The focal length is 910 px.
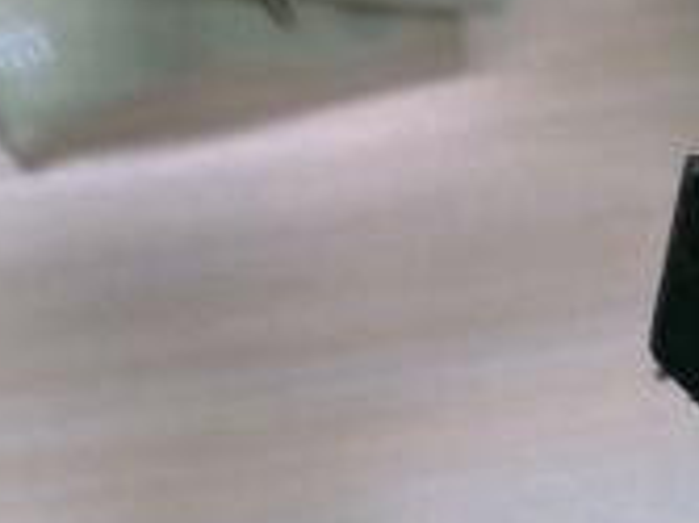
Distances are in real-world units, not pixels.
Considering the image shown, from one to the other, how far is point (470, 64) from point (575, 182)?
0.029 m

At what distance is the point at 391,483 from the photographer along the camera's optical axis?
16.2 centimetres

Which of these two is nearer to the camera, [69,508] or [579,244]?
[69,508]

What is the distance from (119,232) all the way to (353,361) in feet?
0.156

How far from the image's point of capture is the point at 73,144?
0.160 meters

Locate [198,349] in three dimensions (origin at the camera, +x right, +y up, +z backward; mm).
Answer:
(-27, -15, -159)

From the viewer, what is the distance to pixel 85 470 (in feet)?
0.504

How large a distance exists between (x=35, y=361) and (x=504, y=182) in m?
0.091

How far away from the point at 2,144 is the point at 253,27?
51 millimetres

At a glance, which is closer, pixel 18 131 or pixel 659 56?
pixel 18 131

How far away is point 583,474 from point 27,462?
9.7 cm

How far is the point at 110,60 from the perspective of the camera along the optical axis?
0.160 m

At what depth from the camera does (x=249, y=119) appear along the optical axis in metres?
0.166

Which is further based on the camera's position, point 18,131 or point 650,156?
point 650,156

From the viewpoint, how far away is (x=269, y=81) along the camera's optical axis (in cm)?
16.8

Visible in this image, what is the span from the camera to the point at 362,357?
164 millimetres

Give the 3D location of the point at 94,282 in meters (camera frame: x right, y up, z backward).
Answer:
(-0.046, -0.004, -0.158)

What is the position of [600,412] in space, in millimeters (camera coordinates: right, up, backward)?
(43, -26, -170)

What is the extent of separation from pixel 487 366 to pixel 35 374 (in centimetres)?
8.0

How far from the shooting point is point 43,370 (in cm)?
15.4

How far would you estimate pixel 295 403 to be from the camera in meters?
0.161
